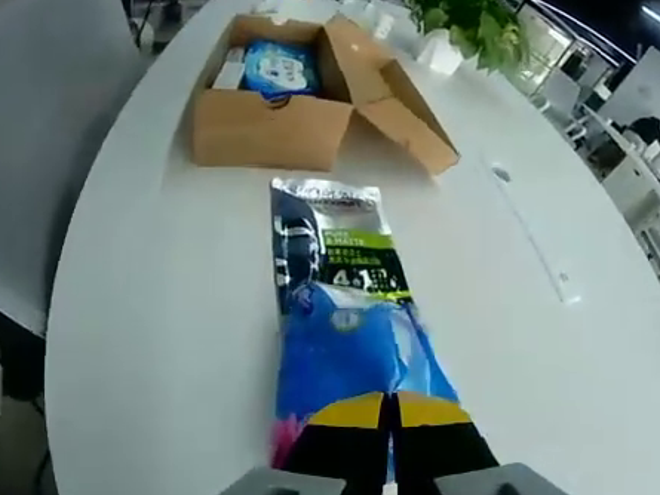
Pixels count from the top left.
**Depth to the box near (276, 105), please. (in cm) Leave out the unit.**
26.4

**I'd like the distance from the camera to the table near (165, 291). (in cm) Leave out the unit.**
22.3

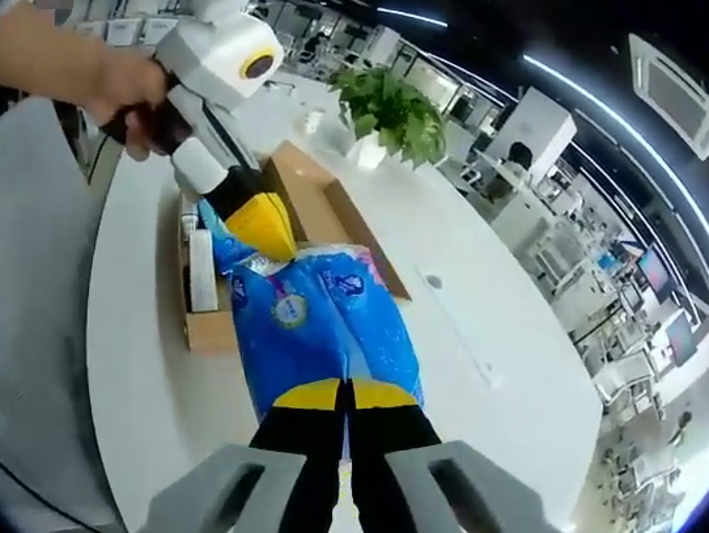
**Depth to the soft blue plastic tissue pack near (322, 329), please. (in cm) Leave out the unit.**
13.0

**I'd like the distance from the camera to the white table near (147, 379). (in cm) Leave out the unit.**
21.0

